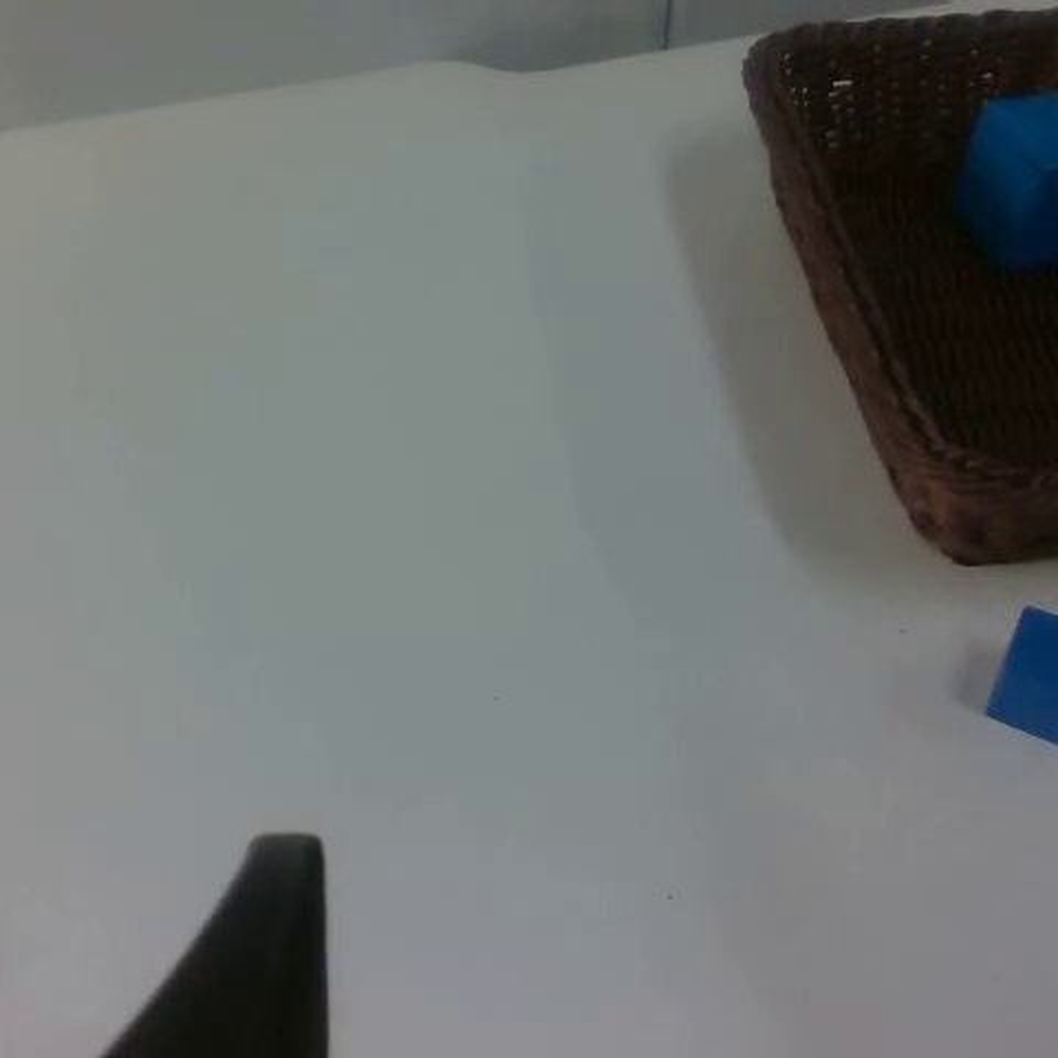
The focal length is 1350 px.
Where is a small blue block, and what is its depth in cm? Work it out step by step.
Location: (1006, 192)
Edges: (1006, 100), (1006, 265)
Span in the image = 265 − 100 = 165 px
Physical span ≈ 6.8 cm
Distance from the camera = focal length × physical span ÷ span in the image = 1350 × 6.8 ÷ 165 = 55.6 cm
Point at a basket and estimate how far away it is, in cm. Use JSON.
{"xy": [942, 336], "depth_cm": 56.4}
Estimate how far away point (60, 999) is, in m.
0.414
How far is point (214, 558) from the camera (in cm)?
52.5
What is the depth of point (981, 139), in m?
0.577
